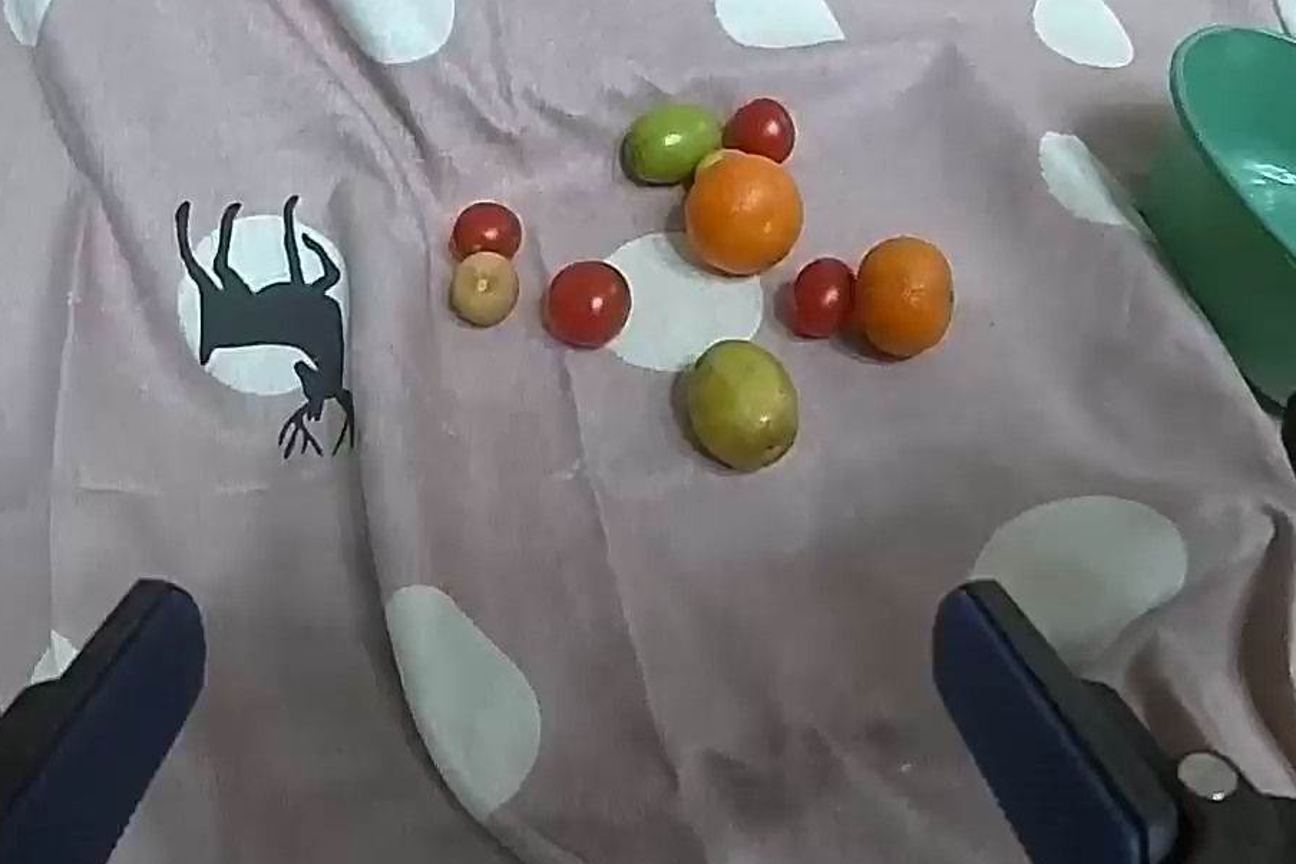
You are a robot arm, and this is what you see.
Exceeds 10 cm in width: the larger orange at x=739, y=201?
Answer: No
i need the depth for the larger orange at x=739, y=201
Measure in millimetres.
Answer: 317
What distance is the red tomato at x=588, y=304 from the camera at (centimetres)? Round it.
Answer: 31
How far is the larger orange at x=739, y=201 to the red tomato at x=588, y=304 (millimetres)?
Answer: 67
